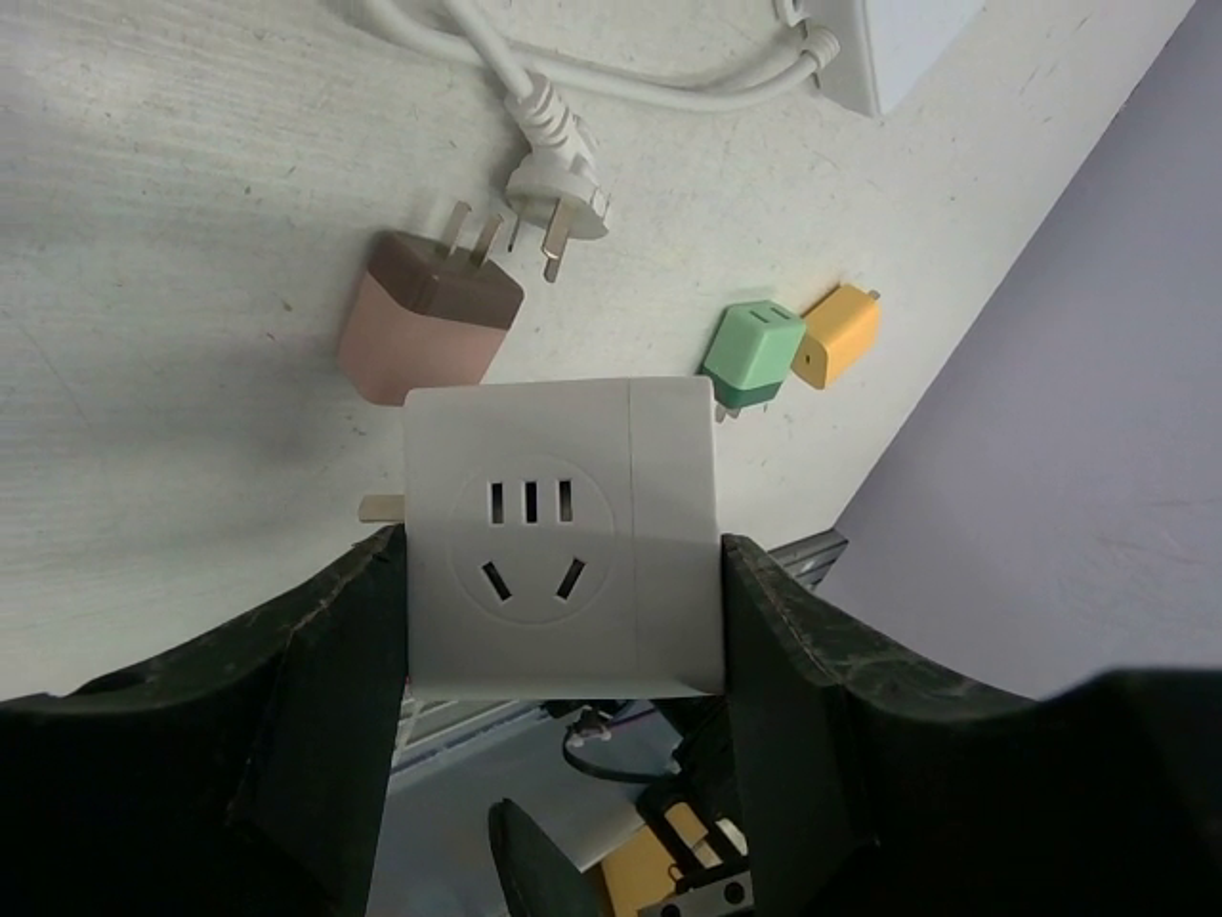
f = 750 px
**Question:** If someone said the green plug at column 757, row 339 is to the right of the white cube socket adapter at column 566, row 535 in this photo, would they be right?
**Answer:** yes

**Question:** Which of the green plug at column 757, row 339 or the white cube socket adapter would a ball rolled straight from the camera at constant speed hit first, if aimed at each in turn?
**Answer:** the white cube socket adapter

**Question:** If a point cloud filter discards everything beyond a cutoff distance, which of the white cube socket adapter or the yellow plug at column 842, row 325 could survive while the other is cut?
**Answer:** the white cube socket adapter

**Question:** If the items were numbered upward starting from the bottom of the picture, which of the green plug at column 757, row 339 or the white cube socket adapter gets the smaller number?
**Answer:** the white cube socket adapter

**Question:** If I put my fingers on the left side of the white cube socket adapter, from the camera's view, are they between the white cube socket adapter and the green plug at column 757, row 339?
**Answer:** no

